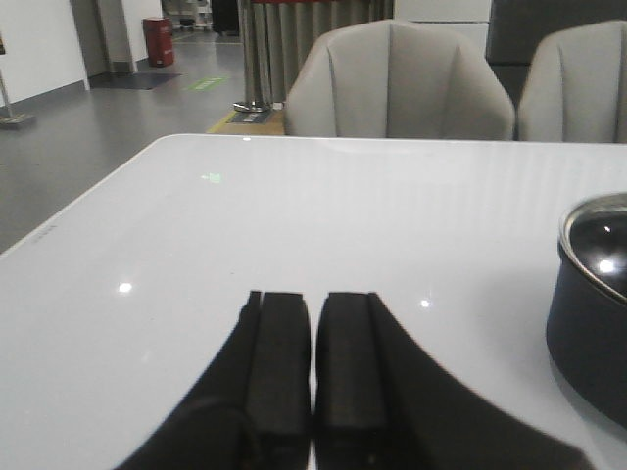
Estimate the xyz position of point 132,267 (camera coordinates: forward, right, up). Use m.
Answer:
(0.470, -0.177, -0.053)

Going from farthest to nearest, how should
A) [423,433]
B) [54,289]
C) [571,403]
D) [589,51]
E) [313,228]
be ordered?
[589,51] > [313,228] > [54,289] > [571,403] > [423,433]

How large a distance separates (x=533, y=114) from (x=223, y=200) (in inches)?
27.77

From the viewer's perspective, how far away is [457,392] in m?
0.076

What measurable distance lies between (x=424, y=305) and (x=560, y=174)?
1.324ft

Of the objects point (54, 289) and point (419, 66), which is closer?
point (54, 289)

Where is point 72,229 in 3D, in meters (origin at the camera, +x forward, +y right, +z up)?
(0.502, -0.251, -0.017)

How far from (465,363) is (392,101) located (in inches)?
33.35

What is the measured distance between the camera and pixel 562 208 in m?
0.598

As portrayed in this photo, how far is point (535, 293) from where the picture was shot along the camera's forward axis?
17.11 inches

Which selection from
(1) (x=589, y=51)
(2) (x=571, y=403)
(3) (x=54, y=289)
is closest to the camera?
(2) (x=571, y=403)

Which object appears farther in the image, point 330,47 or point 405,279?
point 330,47

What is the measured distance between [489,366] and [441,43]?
2.868 ft

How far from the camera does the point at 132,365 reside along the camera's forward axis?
0.356 m

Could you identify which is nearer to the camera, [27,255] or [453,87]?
[27,255]

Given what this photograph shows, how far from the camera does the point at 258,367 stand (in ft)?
0.285

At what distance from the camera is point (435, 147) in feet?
2.673

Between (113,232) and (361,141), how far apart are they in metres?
0.467

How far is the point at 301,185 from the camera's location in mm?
670

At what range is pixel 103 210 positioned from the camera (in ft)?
1.809

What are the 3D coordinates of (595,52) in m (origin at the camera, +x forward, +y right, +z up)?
(1.050, 0.608, 0.349)

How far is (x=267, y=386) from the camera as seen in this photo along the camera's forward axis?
0.270 feet

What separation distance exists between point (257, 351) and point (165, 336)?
1.055 feet
